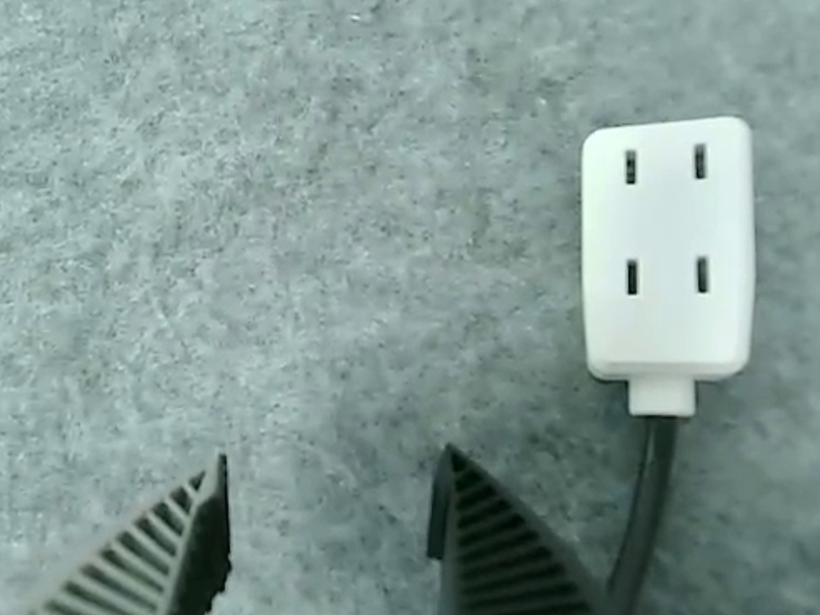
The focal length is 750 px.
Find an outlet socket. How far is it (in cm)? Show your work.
Location: (665, 249)
Opposite edges: (667, 124), (671, 414)
Apparent size = sqrt((671 - 667)^2 + (414 - 124)^2) = 290 px
Real size ≈ 5.5 cm
Depth = focal length * real size / apparent size = 750 * 5.5 / 290 = 14.2 cm
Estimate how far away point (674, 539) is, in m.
0.146
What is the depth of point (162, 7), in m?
0.224
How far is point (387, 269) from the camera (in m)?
0.179
